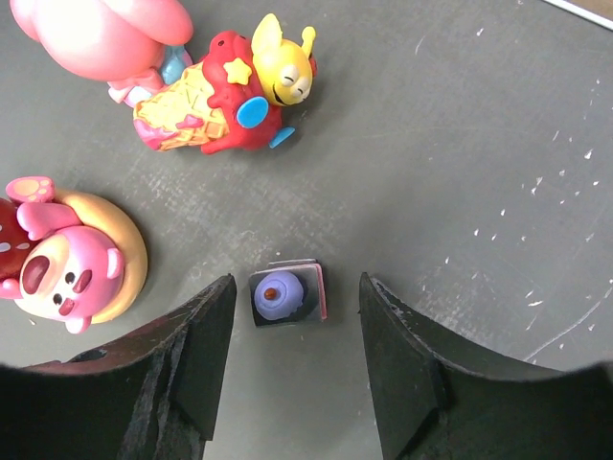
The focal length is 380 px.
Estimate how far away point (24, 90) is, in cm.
17.4
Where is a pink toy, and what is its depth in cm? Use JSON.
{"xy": [73, 277], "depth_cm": 13.1}
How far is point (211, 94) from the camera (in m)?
0.127
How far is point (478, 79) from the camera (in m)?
0.149
